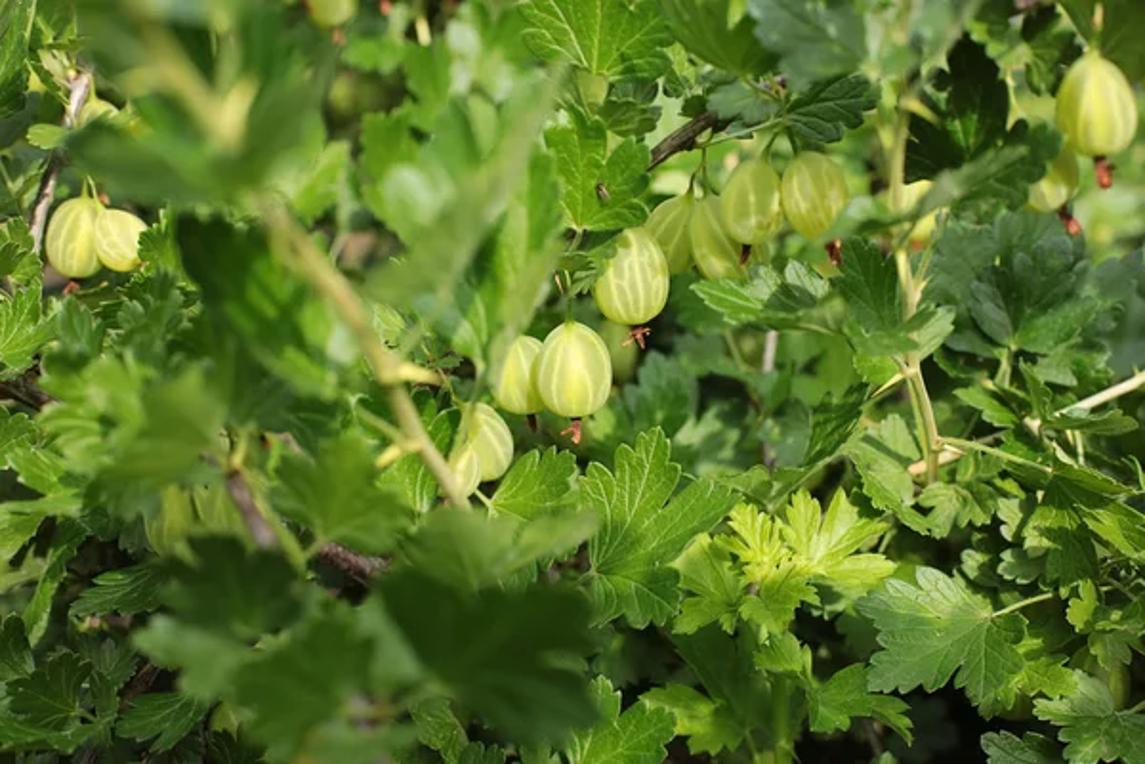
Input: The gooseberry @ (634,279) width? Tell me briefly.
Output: Something like 1.3 centimeters.
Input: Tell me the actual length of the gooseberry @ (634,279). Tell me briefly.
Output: Probably 1.9 centimeters.
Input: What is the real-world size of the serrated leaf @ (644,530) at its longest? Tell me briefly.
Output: Roughly 3.7 centimeters.
